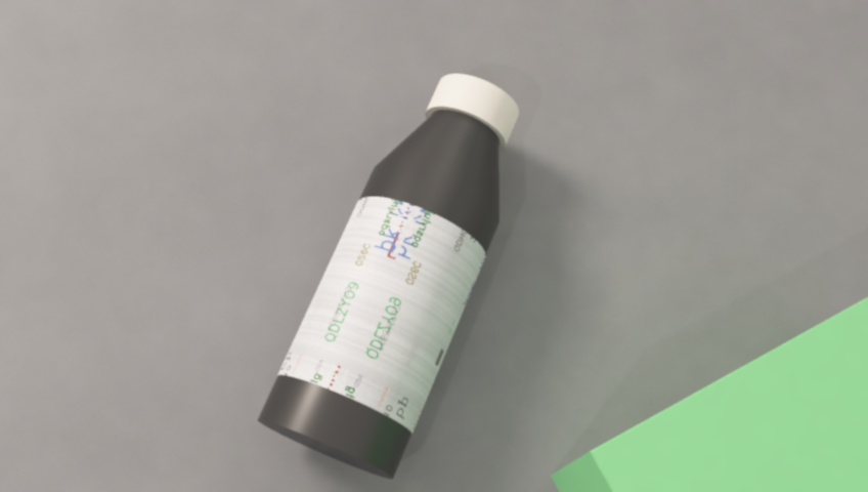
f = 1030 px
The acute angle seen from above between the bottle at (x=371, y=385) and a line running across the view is 68 degrees.
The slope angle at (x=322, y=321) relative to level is 40 degrees.
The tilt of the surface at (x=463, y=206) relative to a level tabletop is 30 degrees.
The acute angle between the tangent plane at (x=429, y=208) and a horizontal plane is 5 degrees.
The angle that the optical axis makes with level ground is 73 degrees.
